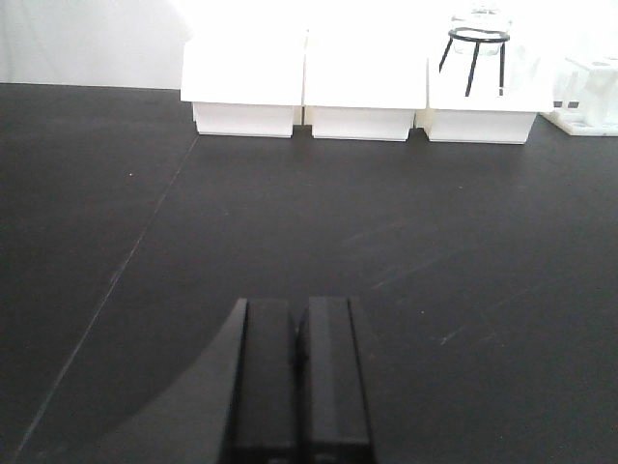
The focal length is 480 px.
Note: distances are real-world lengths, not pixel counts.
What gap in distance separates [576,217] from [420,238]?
173mm

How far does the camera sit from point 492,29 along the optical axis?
623 mm

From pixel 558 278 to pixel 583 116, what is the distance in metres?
0.42

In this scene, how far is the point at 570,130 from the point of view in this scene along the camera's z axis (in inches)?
26.73

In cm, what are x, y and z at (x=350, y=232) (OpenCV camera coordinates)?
(5.1, 1.9, 44.5)

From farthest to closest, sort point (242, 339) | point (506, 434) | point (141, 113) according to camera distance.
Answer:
point (141, 113)
point (506, 434)
point (242, 339)

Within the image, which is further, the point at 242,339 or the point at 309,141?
the point at 309,141

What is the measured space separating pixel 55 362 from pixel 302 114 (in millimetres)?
443

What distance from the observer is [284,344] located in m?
0.10

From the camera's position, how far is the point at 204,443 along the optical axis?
66 mm

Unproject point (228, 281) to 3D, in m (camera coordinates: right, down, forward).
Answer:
(-0.053, 0.055, 0.378)

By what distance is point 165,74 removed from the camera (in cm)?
81.0

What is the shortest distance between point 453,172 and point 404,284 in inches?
9.21

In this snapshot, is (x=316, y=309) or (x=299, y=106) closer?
(x=316, y=309)

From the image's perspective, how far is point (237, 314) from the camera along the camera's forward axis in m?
0.11

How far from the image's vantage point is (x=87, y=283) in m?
0.37

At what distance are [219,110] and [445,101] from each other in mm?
292

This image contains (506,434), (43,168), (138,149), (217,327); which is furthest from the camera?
(138,149)

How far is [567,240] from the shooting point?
44.0 cm

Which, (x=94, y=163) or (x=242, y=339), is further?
(x=94, y=163)

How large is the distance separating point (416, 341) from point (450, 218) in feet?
0.59

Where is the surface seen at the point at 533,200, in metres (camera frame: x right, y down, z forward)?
(0.253, -0.013, 0.506)

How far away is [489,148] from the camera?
628mm
